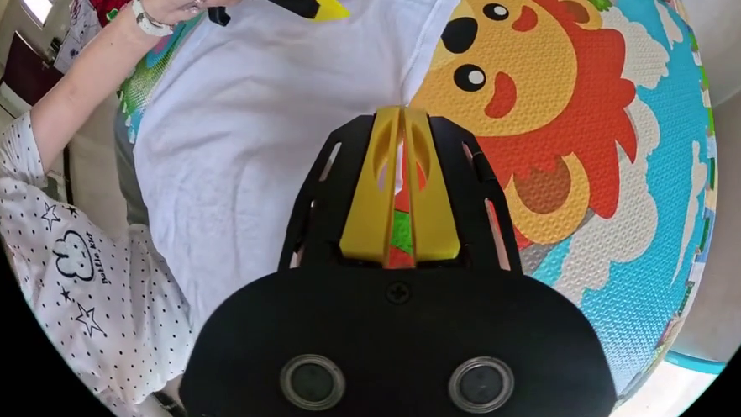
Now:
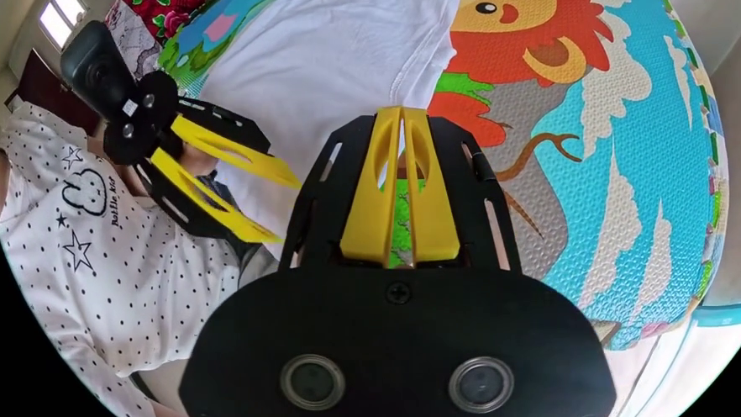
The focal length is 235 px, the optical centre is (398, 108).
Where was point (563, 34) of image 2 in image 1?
[572, 144]
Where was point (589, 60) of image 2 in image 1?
[593, 198]
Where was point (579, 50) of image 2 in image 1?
[586, 177]
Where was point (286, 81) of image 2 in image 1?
[203, 162]
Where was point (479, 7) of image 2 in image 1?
[459, 74]
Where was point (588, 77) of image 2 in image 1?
[582, 229]
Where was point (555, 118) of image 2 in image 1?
hidden
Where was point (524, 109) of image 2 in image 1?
hidden
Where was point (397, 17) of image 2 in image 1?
[336, 79]
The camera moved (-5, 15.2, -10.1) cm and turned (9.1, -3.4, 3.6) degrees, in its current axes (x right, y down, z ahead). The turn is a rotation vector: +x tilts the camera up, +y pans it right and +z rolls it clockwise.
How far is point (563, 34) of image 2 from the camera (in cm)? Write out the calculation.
In image 1: (572, 144)
Lens distortion: too large to triangulate
Depth ≈ 26.8 cm
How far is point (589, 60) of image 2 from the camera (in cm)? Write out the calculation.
In image 1: (593, 198)
Lens distortion: too large to triangulate
Depth ≈ 23.6 cm
